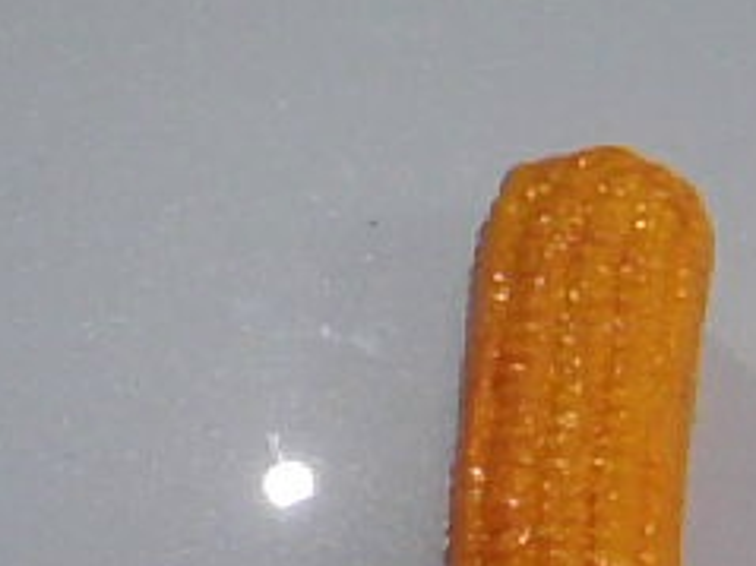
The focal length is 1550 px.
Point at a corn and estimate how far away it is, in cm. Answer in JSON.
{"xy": [580, 488], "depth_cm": 26.4}
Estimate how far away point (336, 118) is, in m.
0.366
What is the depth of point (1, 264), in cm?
35.2
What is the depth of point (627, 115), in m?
0.360
